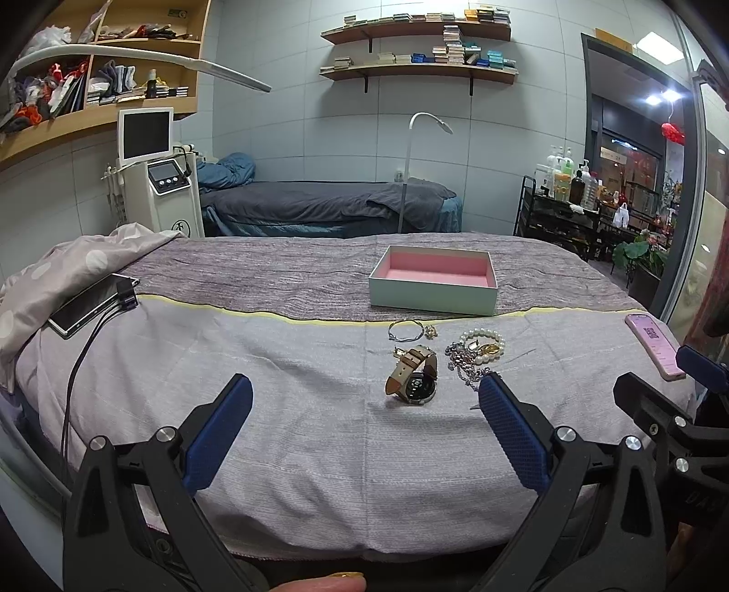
- 3D dist the surface at (322, 332) to the surface at (454, 171) (cm): 151
- 3D dist the surface at (321, 457) to the surface at (176, 113) (cm): 171
- 3D dist the surface at (523, 115) to the surface at (257, 194) (cm): 166
- the surface at (322, 332) camera distance (cm): 39
- the surface at (454, 171) depth from viewpoint (cm): 152
- the surface at (523, 115) camera distance (cm): 117
- the surface at (519, 196) distance to camera (cm): 141
